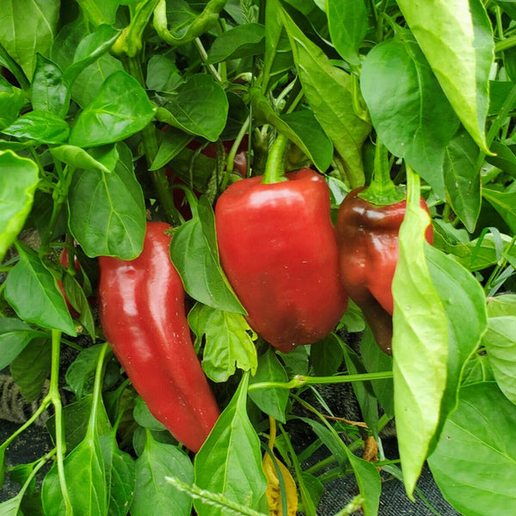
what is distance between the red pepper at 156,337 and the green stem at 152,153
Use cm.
12.0 cm
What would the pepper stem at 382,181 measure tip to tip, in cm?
4.0 cm
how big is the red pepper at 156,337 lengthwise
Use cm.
15.3 cm
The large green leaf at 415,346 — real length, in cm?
14.6 cm
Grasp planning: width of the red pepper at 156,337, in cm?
5.1 cm
